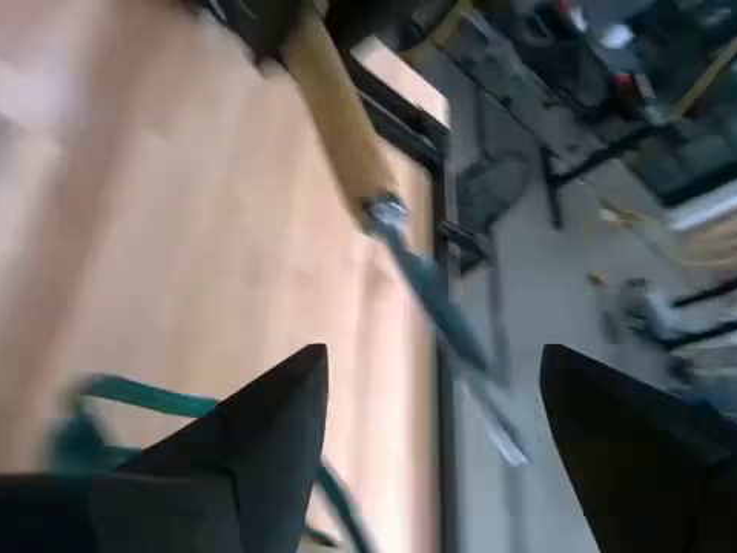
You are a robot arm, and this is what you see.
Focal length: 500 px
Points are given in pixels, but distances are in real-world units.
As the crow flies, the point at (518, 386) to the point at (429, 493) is 1.85 meters.
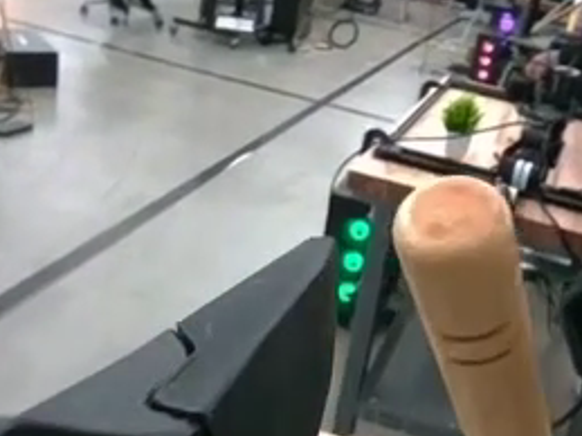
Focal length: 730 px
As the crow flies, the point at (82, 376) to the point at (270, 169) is 1.82 meters.
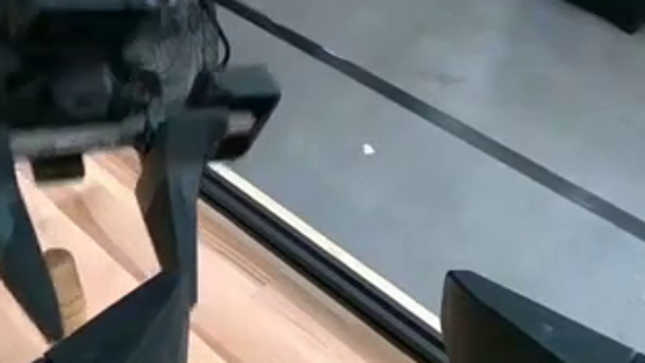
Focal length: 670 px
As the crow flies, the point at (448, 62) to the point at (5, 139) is 2.28 meters.
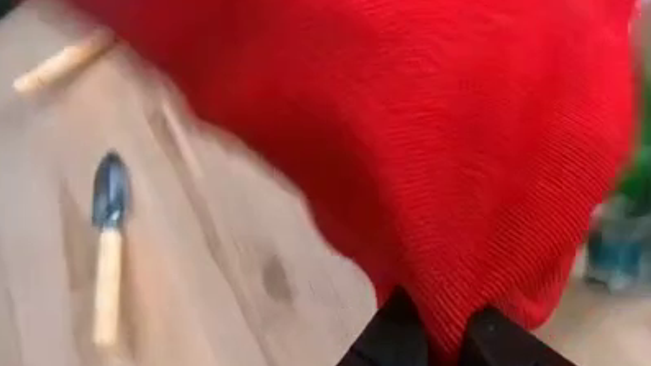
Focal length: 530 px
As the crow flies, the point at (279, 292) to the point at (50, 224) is 0.23 meters.
